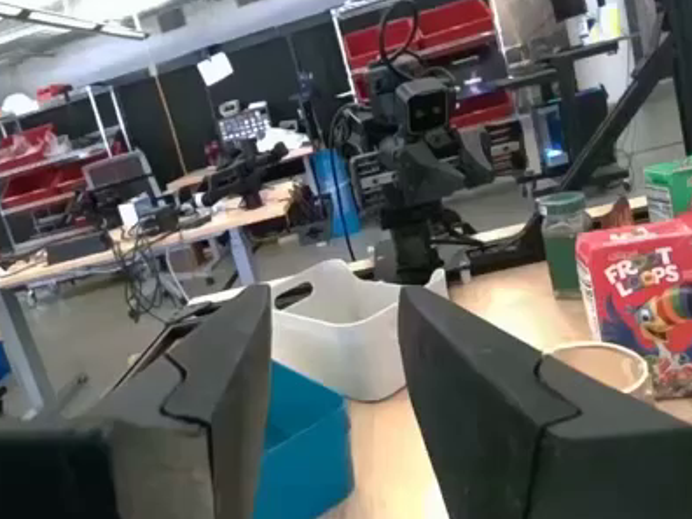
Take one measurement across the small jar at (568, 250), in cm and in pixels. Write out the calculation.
Physical size ≈ 11.5 cm
Edge pixels: (562, 192), (574, 298)
Size in the image = sqrt((574 - 562)^2 + (298 - 192)^2) = 107 px
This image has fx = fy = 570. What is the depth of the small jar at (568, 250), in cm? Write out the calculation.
Depth = focal length * physical size / size in the image = 570 * 11.5 / 107 = 61.3 cm
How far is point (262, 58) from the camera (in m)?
4.560
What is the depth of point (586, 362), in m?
0.290
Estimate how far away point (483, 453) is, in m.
0.071
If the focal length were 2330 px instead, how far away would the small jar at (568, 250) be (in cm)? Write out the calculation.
Depth = focal length * physical size / size in the image = 2330 * 11.5 / 107 = 250.4 cm
